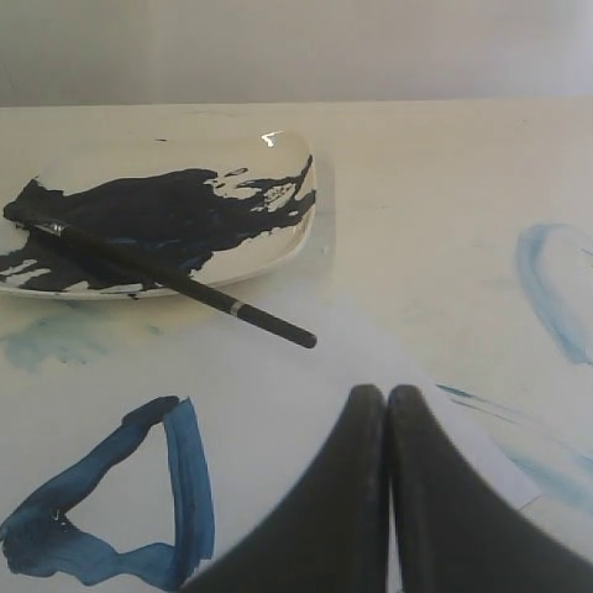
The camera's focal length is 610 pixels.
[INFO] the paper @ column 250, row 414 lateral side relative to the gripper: left
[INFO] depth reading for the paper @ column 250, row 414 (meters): 0.315
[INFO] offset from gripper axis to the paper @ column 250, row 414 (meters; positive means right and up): (-0.064, -0.107)
